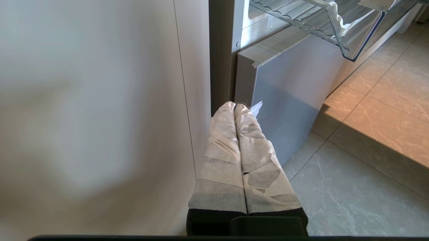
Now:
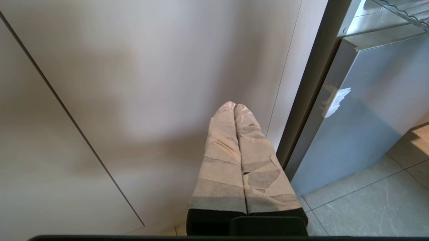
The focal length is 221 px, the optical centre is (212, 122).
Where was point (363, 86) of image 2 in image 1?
[273, 94]
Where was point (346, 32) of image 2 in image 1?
[240, 45]
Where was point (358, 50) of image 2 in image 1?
[256, 66]
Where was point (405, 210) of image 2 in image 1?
[337, 177]
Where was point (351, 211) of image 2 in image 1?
[297, 196]
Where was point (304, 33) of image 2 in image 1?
[194, 58]
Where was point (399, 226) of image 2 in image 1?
[336, 194]
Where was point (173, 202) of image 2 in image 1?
out of view
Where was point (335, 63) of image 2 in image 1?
[239, 80]
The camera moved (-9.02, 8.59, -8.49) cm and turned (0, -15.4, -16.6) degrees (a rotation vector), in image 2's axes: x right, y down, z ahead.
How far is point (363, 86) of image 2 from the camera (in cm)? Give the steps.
Same point in image 1: (273, 94)
Lens distortion: small
With the camera's turn undone = (273, 94) rotated by (0, 15.4, 16.6) degrees = (350, 121)
Disparity in y = 121 - 86 = 35 px
Pixels from centre = 121 - 122 = -1 px
Depth = (focal length · move down - pixels from centre · move ahead) / disparity = (221 · 8.59 - (-1) · (-8.49)) / 35 = (1898.39 - 8.49) / 35 = 1889.9 / 35 = 54.0 cm
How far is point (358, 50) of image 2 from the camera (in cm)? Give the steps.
Same point in image 1: (256, 66)
Lens distortion: small
With the camera's turn undone = (256, 66) rotated by (0, 15.4, 16.6) degrees = (339, 86)
Disparity in y = 86 - 50 = 36 px
Pixels from centre = 86 - 122 = -36 px
Depth = (focal length · move down - pixels from centre · move ahead) / disparity = (221 · 8.59 - (-36) · (-8.49)) / 36 = (1898.39 - 305.64) / 36 = 1592.75 / 36 = 44.2 cm
